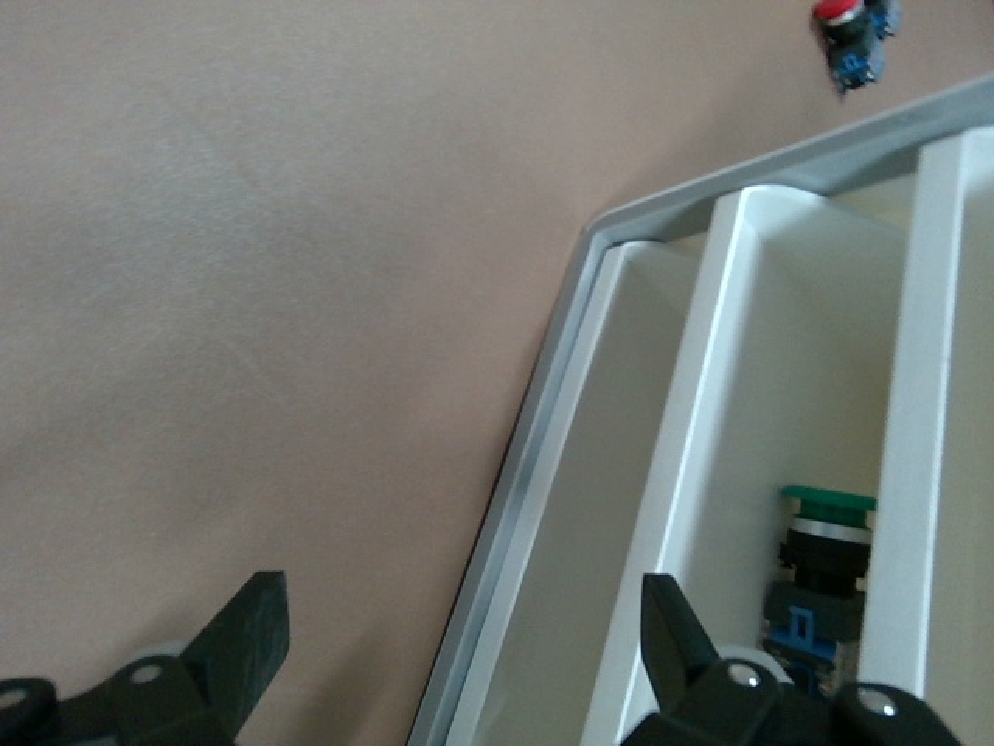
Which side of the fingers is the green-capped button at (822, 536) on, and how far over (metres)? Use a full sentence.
The horizontal offset in the image from the tool tip to the green-capped button at (822, 536) is 0.131 metres right.

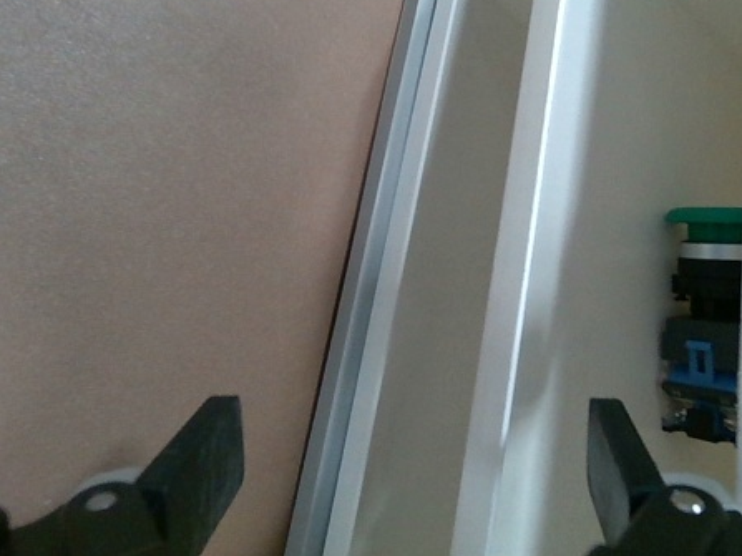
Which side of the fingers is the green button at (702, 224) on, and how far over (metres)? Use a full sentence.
The horizontal offset in the image from the tool tip to the green button at (702, 224) is 0.095 metres right.

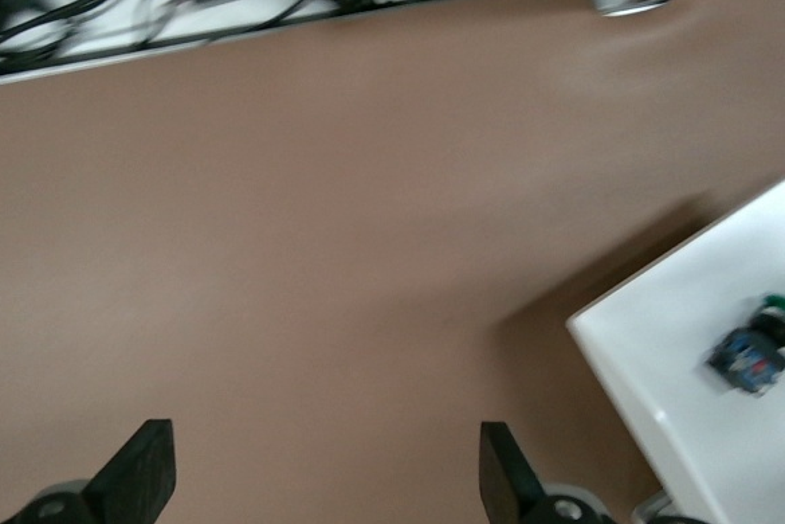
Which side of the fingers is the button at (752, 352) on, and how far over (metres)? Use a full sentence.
The horizontal offset in the image from the tool tip to the button at (752, 352) is 0.317 metres right.

